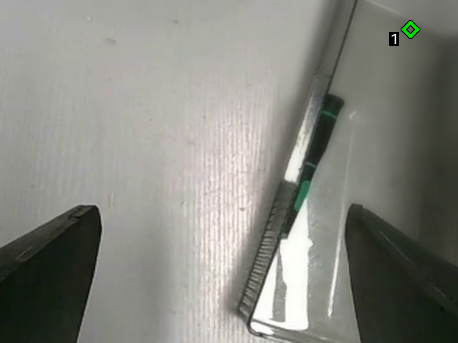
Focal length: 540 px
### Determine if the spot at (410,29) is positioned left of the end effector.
No.

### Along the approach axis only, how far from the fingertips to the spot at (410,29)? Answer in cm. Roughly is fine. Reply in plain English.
Counting only the direction the gripper points, the spot at (410,29) is ahead of the jaw tips by 24 centimetres.

